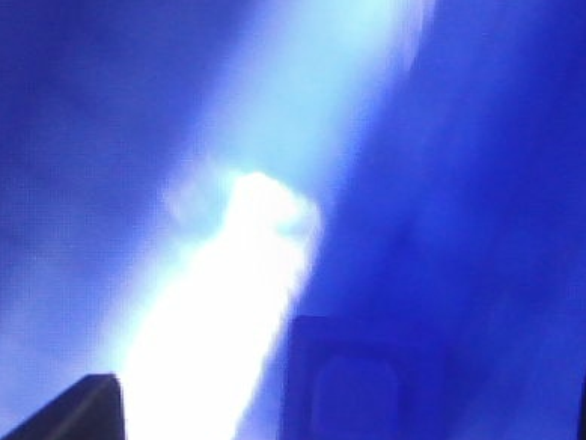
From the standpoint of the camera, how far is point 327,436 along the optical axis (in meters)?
0.193

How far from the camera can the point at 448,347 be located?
0.286 m

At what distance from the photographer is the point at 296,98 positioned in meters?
0.281

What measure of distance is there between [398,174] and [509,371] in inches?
3.57

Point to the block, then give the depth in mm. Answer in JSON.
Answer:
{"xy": [363, 412], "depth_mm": 195}

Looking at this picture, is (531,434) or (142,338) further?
(142,338)

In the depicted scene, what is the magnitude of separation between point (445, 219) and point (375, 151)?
41mm

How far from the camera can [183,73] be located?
0.905 feet

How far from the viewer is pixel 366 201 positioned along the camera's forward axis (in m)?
0.302

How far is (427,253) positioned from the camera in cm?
30.4

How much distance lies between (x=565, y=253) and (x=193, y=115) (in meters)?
0.158

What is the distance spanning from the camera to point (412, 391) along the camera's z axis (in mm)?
196

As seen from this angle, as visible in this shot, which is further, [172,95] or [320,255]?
[320,255]

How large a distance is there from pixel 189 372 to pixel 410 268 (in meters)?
0.101

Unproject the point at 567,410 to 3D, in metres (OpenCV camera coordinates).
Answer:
(0.106, 0.074, 0.281)

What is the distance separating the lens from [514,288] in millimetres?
299

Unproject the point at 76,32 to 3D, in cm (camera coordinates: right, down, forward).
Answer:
(-8.5, -7.4, 30.7)
